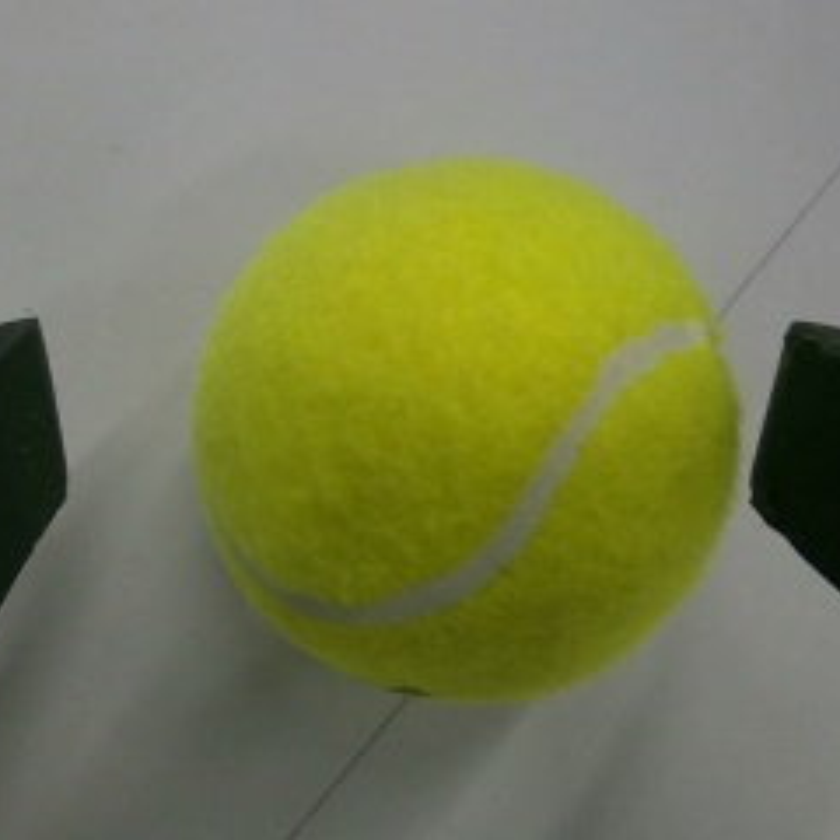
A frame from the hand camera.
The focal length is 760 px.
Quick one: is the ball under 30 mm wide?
No
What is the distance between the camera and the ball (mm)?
66 mm
